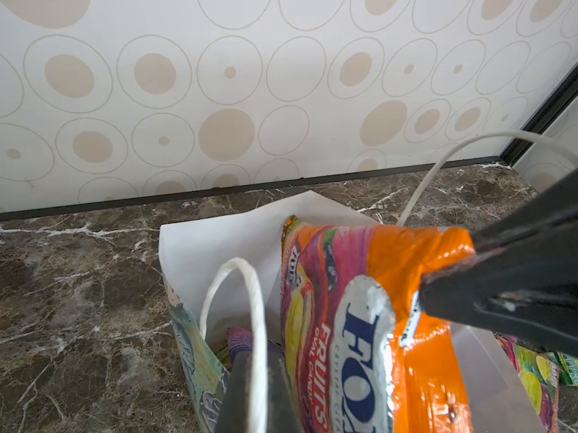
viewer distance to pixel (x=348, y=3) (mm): 434
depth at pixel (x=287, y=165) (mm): 637
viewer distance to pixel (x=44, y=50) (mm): 331
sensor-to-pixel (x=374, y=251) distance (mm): 130
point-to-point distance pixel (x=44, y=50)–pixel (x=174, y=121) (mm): 186
